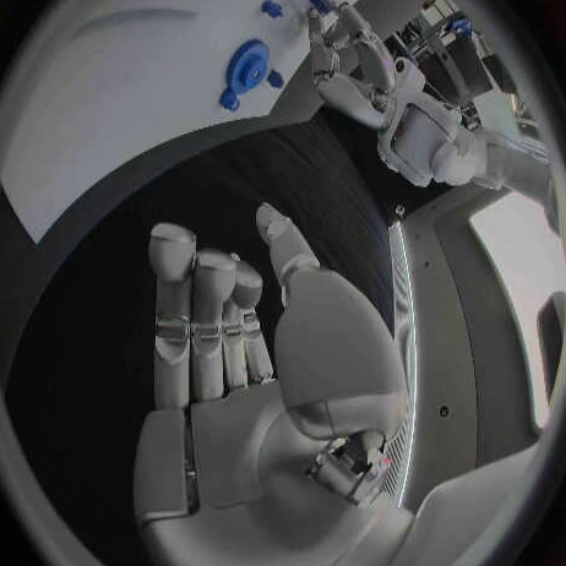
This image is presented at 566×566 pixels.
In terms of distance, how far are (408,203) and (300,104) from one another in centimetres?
254.8

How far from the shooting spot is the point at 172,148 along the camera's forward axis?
159 millimetres

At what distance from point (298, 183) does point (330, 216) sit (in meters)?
0.342

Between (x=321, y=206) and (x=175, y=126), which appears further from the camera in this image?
(x=321, y=206)

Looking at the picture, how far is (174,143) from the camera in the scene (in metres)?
0.157

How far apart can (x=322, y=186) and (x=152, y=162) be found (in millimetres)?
1426

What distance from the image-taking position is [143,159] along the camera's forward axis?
0.421 feet

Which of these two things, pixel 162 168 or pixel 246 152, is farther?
pixel 246 152

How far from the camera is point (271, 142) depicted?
1.108 m

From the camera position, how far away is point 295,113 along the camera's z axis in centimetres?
41.0

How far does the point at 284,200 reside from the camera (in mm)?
1027

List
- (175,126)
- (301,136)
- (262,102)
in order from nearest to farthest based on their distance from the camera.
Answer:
1. (175,126)
2. (262,102)
3. (301,136)

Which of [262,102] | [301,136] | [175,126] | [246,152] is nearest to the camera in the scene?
[175,126]

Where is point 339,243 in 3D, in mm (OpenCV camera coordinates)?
(457, -256, 1276)

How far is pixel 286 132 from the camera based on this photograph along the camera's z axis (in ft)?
4.162

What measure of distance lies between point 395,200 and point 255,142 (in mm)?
2242

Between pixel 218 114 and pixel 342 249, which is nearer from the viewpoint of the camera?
pixel 218 114

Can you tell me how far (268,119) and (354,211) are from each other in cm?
153.8

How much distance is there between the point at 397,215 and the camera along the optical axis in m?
2.223

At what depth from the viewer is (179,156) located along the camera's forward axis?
7.24 inches

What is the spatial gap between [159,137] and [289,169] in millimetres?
1172

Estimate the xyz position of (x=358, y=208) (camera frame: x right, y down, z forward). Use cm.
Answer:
(84.6, -66.4, 168.6)

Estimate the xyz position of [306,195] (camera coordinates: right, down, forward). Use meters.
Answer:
(0.182, -0.526, 1.176)
